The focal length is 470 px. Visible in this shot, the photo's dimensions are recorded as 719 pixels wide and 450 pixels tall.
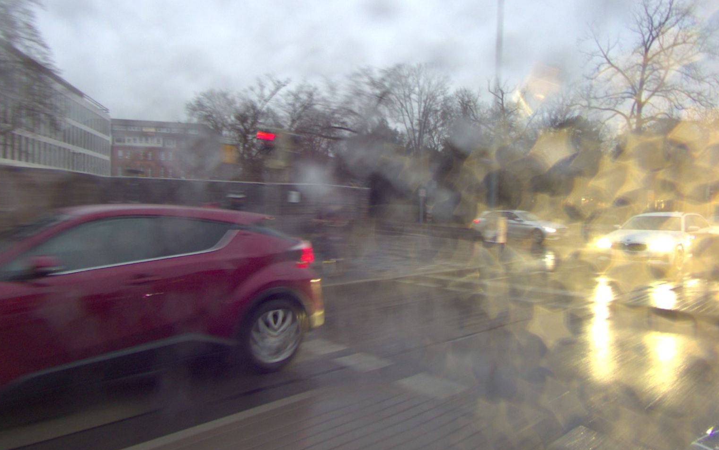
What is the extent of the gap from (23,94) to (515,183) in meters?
41.2

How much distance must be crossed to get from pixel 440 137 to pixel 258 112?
16178 millimetres

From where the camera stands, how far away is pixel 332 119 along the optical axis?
22.5 m

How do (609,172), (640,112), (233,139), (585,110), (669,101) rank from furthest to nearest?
(609,172), (669,101), (640,112), (585,110), (233,139)

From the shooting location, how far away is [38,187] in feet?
32.7

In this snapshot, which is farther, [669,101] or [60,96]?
[669,101]

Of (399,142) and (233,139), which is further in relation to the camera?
(399,142)

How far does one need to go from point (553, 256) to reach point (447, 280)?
14.1 m

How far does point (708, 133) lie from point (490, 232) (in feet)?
97.7

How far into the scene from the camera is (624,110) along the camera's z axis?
4504 centimetres

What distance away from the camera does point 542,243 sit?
71.9ft

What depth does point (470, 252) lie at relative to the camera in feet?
51.8

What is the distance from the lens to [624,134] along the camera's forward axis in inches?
1743

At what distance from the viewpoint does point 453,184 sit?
47007 mm

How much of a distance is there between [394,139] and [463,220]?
56.1 ft

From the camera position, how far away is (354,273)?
35.3ft

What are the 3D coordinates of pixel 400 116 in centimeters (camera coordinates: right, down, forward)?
(203, -522, 2356)

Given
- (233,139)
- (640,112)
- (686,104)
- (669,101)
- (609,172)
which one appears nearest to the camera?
(233,139)

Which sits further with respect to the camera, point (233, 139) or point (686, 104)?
point (686, 104)

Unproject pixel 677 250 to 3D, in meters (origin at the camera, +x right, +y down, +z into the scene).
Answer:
(7.97, 0.60, 12.37)

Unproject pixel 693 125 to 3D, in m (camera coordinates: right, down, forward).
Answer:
(28.14, -8.09, 41.32)

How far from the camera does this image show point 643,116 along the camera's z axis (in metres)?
47.1

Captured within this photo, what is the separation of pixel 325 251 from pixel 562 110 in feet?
116
